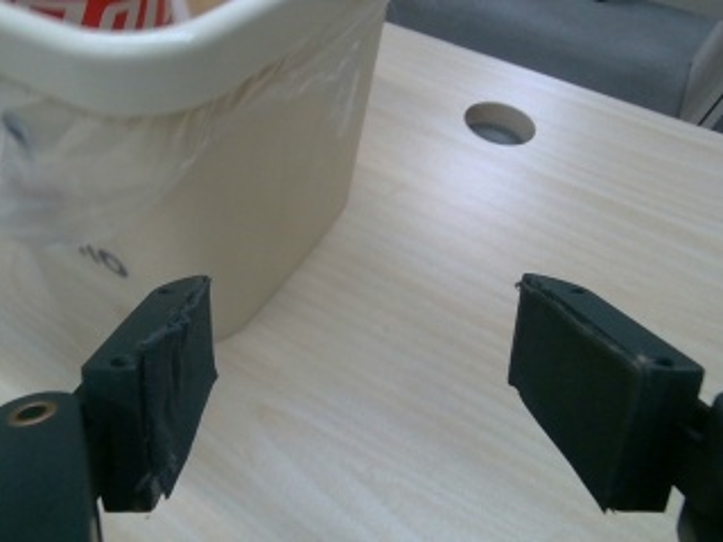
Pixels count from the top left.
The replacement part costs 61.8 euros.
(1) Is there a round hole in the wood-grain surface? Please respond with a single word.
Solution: Yes
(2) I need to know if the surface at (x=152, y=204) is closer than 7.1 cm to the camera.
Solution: nope
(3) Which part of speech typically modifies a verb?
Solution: An adverb typically modifies a verb.
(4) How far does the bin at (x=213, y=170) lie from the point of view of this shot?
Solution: approximately 14.7 cm
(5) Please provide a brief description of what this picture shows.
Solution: The picture shows a pale bin with a clear plastic liner standing on a light wood-grain surface, with two dark gripper fingers in the foreground.
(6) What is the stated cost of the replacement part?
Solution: The replacement part costs 61.8 euros.
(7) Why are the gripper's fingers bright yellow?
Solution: The gripper's fingers are not bright yellow; they are dark, nearly black.
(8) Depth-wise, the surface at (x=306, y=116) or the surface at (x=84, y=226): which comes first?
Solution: the surface at (x=84, y=226)
